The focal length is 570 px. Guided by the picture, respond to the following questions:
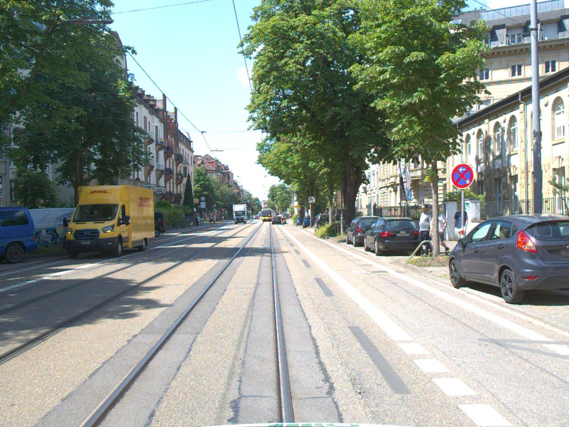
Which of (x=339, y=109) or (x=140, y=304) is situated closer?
(x=140, y=304)

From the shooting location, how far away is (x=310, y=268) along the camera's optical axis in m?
16.0

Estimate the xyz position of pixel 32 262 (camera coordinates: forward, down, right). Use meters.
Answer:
(20.69, 1.67, -9.09)

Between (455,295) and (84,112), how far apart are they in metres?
25.7

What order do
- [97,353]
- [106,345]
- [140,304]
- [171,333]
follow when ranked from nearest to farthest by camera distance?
[97,353] → [106,345] → [171,333] → [140,304]

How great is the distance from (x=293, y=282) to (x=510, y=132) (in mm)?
27828

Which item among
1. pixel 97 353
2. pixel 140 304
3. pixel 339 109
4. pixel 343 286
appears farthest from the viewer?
pixel 339 109

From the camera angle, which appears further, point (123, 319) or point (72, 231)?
point (72, 231)

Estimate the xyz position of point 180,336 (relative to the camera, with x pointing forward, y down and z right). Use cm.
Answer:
(742, 151, -134)

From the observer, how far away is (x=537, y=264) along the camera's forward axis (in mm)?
9409

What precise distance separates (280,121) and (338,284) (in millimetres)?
26882

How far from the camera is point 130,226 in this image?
24.1 metres

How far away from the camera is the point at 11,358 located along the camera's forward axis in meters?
6.27

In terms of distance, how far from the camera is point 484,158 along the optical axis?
4002 centimetres

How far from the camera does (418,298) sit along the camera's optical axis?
10.4 metres

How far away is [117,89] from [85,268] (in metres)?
17.7

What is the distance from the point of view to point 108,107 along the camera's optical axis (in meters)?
31.9

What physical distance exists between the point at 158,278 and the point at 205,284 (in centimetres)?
185

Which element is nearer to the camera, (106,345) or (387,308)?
(106,345)

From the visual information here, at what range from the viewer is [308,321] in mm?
8183

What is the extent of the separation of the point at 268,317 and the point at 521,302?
14.5 ft

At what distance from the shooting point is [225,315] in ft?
28.9

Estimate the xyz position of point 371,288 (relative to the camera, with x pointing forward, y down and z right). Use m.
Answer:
(11.80, 1.47, 1.78)
